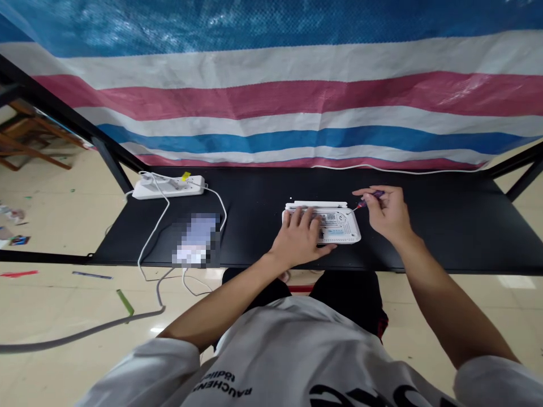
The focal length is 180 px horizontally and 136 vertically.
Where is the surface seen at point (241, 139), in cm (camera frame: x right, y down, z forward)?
(-7.3, -20.9, 45.3)

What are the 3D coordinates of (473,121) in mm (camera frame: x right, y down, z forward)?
(404, -216, 329)

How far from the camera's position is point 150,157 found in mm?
646

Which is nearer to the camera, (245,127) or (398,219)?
(398,219)

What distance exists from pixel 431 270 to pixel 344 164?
0.426 meters

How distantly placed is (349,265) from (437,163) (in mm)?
485

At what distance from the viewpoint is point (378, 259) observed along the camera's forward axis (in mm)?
420

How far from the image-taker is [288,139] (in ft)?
1.502

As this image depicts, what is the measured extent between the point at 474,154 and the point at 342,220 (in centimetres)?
43.8

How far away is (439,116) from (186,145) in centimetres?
57.6

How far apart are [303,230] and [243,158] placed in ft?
1.104

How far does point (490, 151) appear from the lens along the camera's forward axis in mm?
421

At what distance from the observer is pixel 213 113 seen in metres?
0.375

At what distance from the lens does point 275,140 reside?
0.463m

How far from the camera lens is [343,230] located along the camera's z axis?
416 millimetres

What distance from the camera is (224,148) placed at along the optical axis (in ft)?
1.655

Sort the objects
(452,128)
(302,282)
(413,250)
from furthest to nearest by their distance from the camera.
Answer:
1. (302,282)
2. (452,128)
3. (413,250)

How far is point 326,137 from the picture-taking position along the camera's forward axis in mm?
450

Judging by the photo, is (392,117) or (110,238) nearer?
(392,117)

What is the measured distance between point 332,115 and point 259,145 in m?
0.197

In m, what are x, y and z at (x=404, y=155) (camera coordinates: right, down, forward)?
(0.378, -0.178, 0.482)

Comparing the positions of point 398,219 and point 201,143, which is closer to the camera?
point 398,219

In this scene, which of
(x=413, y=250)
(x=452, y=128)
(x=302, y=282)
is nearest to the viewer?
(x=413, y=250)
